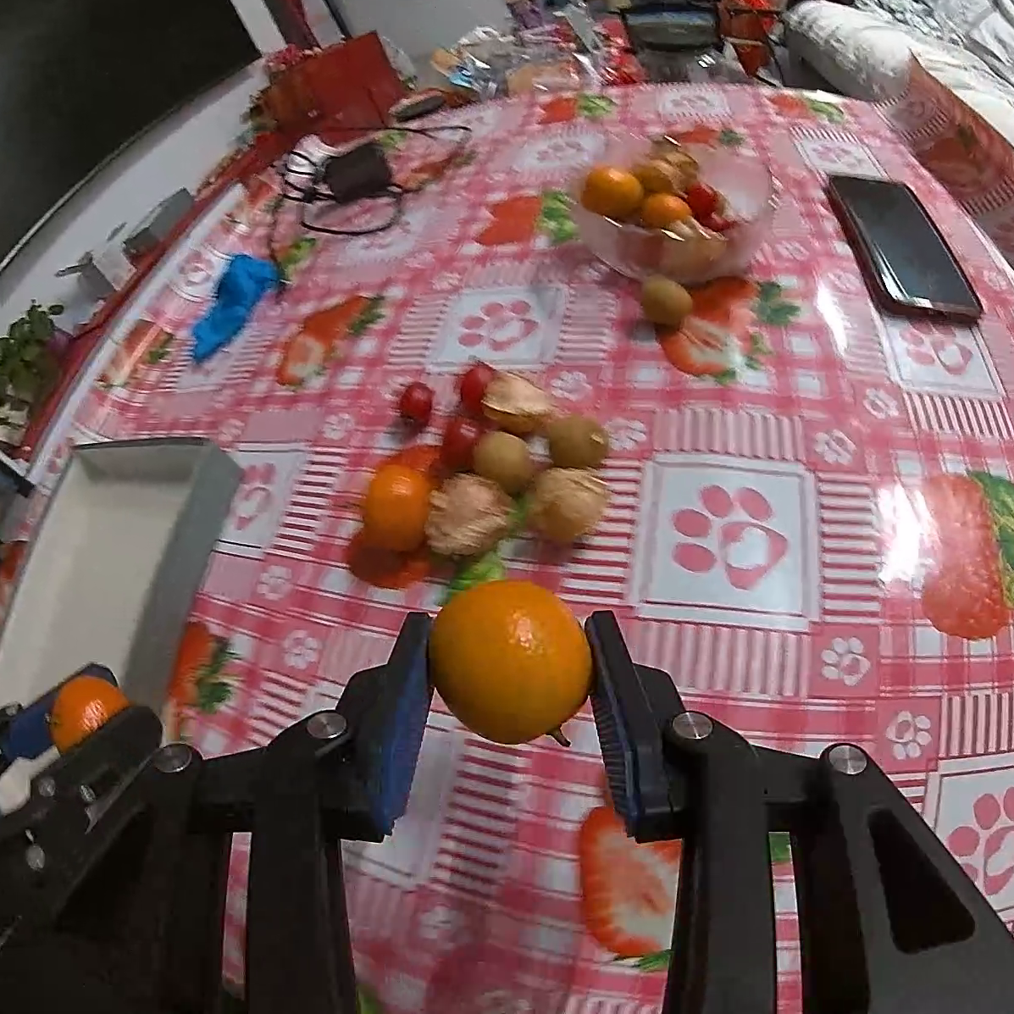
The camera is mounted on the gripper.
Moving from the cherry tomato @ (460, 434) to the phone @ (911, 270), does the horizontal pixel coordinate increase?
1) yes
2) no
1) yes
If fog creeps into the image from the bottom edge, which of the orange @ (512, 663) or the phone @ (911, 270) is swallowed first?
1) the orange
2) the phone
1) the orange
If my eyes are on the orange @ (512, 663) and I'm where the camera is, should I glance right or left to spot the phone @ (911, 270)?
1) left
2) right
2) right
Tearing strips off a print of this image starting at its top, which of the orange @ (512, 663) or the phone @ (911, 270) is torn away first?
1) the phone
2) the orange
1) the phone
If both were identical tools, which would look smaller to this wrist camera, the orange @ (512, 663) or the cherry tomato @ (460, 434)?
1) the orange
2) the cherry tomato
2) the cherry tomato
